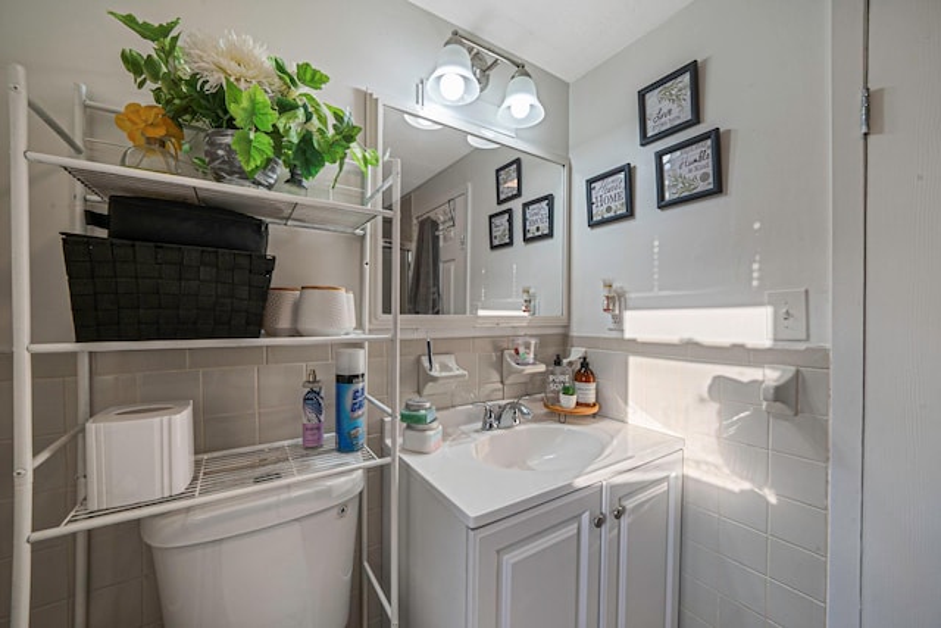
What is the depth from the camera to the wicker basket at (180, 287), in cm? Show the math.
Edge pixels: (66, 279), (272, 279)
True span across the view: about 34.3 cm
Span in pixels = 272 - 66 = 206 px
Focal length: about 380 px
Depth = focal length * true span / span in pixels = 380 * 34.3 / 206 = 63.3 cm
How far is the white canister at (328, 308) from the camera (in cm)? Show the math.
Edge pixels: (295, 322), (354, 322)
True span across the view: about 12.3 cm
Span in pixels = 354 - 295 = 59 px
Depth = focal length * true span / span in pixels = 380 * 12.3 / 59 = 79.2 cm
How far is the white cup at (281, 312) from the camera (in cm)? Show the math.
Edge pixels: (281, 287), (281, 337)
True span across the view: about 10.3 cm
Span in pixels = 337 - 287 = 50 px
Depth = focal length * true span / span in pixels = 380 * 10.3 / 50 = 78.3 cm
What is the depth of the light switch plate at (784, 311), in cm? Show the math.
Edge pixels: (787, 289), (787, 341)
True span across the view: about 13.5 cm
Span in pixels = 341 - 289 = 52 px
Depth = focal length * true span / span in pixels = 380 * 13.5 / 52 = 98.7 cm
